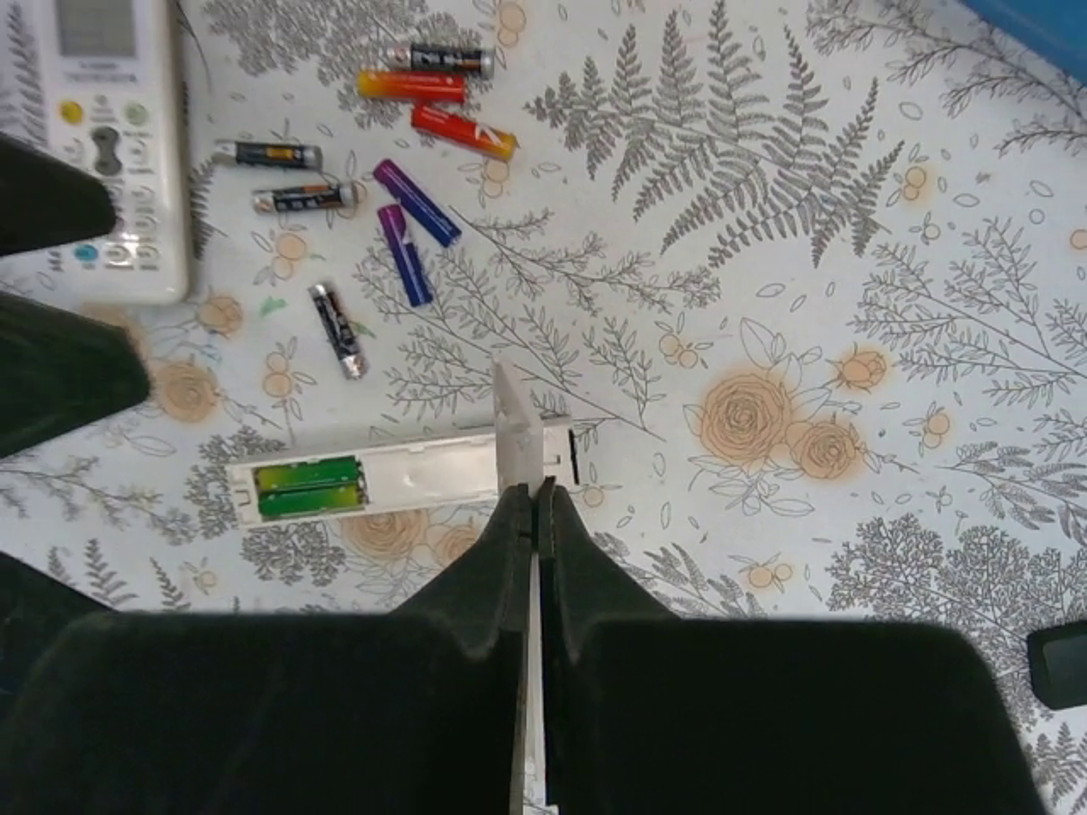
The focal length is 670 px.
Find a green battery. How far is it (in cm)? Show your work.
Pixel: (330, 471)
Endpoints: (255, 480), (358, 469)
Size in the image = sqrt((358 - 255)**2 + (480 - 469)**2) = 104 px
Actual size ~ 4.4 cm
Distance from the camera = focal length * actual size / size in the image = 670 * 4.4 / 104 = 28.3 cm
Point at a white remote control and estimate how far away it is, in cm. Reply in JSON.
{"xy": [111, 67], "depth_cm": 25.2}
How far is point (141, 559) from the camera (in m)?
0.31
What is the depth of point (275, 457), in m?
0.30
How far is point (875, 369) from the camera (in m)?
0.30
